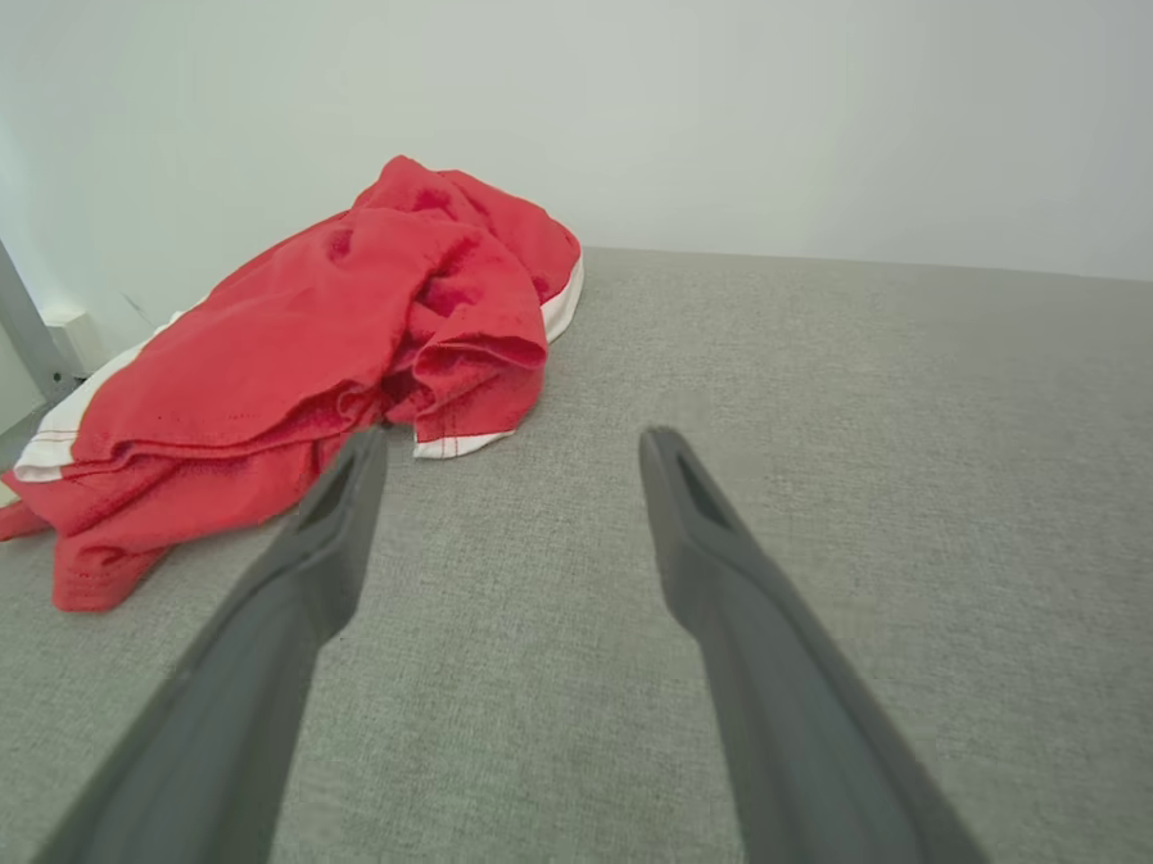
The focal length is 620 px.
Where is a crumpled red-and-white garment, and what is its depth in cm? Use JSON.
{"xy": [299, 365], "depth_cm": 27.1}
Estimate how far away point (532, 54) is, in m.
0.57
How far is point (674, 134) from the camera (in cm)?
57.3
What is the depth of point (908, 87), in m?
0.50
